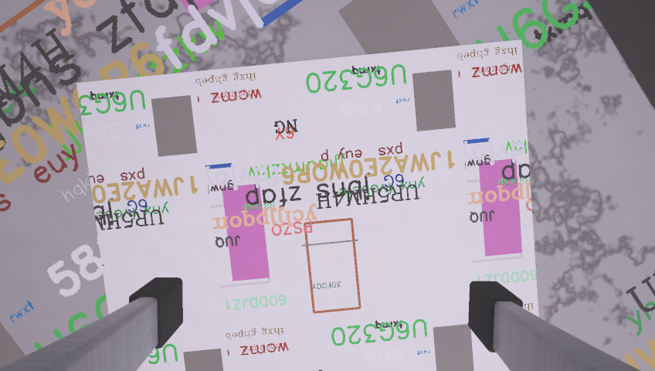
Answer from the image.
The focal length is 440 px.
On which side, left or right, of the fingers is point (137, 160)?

Left.

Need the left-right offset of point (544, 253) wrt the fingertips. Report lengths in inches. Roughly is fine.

4 in to the right.

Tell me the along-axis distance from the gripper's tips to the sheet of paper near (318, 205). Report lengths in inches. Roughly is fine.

Approximately 3 in.

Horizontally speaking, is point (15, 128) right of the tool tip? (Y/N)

N.

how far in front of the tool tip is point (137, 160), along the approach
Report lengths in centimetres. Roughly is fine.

Approximately 7 cm.

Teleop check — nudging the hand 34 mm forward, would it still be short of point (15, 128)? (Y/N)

Y.

